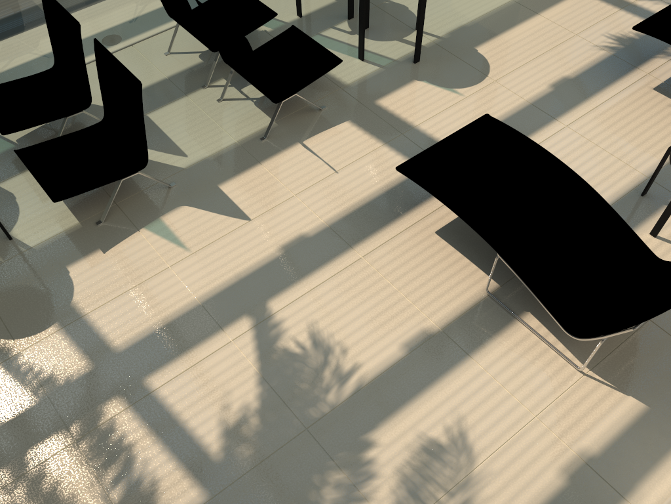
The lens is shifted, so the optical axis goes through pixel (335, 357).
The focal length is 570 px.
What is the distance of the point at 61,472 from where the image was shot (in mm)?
3357

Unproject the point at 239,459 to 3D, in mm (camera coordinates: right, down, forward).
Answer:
(-568, 594, 3380)

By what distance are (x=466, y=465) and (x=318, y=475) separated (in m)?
0.87

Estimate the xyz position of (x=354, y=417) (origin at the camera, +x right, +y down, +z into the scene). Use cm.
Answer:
(11, 36, 350)

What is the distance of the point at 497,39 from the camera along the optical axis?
5519mm

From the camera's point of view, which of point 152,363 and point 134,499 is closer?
point 134,499

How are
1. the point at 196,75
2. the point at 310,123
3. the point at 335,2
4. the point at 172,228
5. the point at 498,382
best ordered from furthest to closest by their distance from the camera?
the point at 335,2, the point at 196,75, the point at 310,123, the point at 172,228, the point at 498,382

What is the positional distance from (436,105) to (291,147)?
135cm

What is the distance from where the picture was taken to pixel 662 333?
12.4 feet

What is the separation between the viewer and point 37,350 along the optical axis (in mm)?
3794

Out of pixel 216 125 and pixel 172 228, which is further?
pixel 216 125

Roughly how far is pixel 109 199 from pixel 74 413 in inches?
67.3

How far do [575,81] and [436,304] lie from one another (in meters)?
2.86

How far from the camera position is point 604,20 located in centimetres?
566

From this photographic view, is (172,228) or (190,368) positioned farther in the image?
(172,228)

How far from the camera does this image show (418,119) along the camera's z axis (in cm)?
494

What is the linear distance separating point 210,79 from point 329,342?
300 cm

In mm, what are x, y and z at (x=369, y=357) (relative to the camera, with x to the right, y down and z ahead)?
(220, -7, 3721)

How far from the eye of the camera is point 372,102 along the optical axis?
5059 millimetres

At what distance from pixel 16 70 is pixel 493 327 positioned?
186 inches

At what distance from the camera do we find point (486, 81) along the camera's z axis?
5.19m

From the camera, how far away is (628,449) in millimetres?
3364

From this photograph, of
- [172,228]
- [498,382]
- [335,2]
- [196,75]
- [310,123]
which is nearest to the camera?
[498,382]
